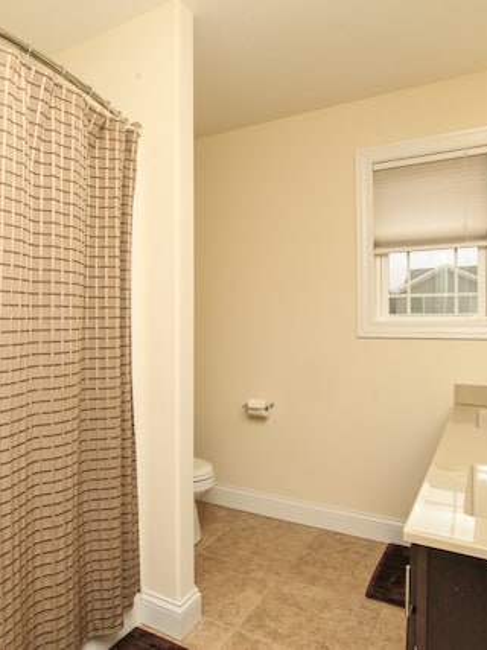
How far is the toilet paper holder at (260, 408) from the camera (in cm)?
273.6
